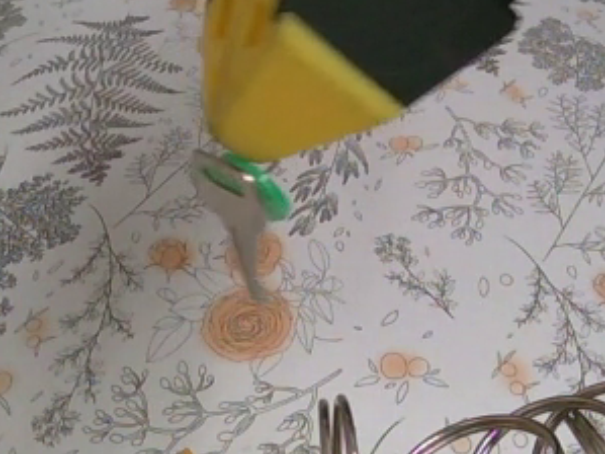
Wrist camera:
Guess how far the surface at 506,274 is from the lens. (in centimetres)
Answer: 35.2 centimetres
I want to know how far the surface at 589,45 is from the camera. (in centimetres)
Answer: 47.4 centimetres
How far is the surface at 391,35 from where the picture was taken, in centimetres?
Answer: 16.3 centimetres
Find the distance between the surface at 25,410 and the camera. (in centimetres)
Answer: 31.4 centimetres
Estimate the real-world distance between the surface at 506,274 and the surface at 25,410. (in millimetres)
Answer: 212 millimetres
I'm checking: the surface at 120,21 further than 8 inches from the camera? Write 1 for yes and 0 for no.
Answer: 1
